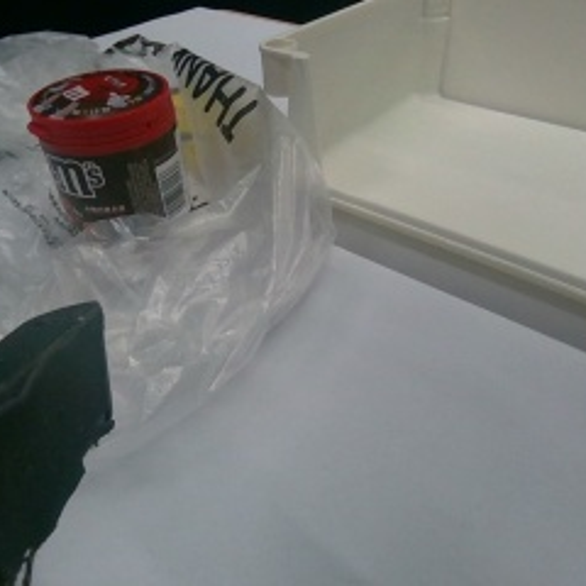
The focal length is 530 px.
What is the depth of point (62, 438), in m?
0.074
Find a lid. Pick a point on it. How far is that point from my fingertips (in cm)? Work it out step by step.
Where the fingertips would meet: pixel (346, 323), depth: about 11.2 cm
Lid: pixel (101, 111), depth: about 22.7 cm
Forward = object depth - fingertip depth = 22.7 - 11.2 = 11.5 cm
Right of the fingertips: about -9.6 cm
Down from the fingertips: about -8.4 cm
Total distance = sqrt(forward^2 + right^2 + down^2) = sqrt(11.5^2 + (-9.6)^2 + (-8.4)^2) = 17.2 cm
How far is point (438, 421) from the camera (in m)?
0.195
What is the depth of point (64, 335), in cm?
7.6
